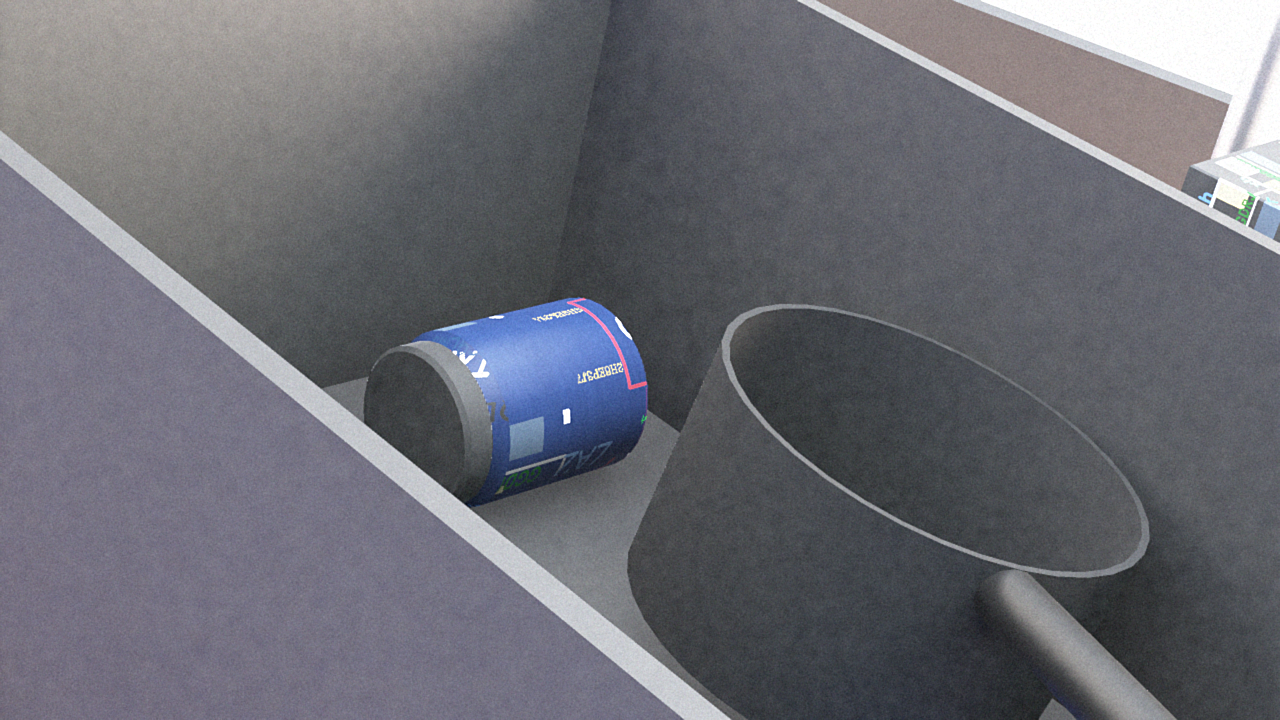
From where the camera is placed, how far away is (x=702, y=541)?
0.780 meters

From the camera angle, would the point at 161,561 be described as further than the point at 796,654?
No

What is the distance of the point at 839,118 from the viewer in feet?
3.066

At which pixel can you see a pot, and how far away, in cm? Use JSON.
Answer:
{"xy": [861, 580], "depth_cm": 74.3}

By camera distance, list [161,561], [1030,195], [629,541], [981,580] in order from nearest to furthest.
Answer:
[161,561] → [981,580] → [1030,195] → [629,541]

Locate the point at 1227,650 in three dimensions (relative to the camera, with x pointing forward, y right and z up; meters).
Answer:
(0.848, 0.223, -0.110)

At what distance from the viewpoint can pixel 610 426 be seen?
948mm

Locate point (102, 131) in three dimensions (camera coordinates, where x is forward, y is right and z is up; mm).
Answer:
(855, -206, 87)

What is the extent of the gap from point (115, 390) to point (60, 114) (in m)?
0.239

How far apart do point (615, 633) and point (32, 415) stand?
244 millimetres

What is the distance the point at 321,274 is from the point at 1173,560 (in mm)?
381

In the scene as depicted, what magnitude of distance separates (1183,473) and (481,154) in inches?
13.72

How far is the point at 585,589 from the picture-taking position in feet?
2.991

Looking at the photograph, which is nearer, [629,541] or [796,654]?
[796,654]

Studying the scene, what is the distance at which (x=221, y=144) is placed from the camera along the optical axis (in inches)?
35.39

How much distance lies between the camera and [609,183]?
41.06 inches

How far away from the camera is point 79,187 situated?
0.860m

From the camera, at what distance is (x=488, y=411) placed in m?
0.903
